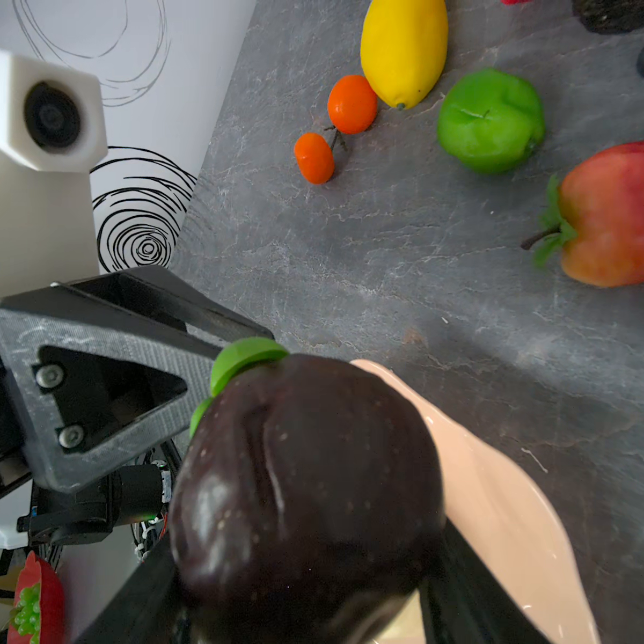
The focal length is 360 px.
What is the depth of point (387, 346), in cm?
27.4
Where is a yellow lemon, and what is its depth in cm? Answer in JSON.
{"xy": [407, 25], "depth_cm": 24.5}
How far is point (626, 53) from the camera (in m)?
0.20
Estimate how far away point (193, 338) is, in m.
0.11
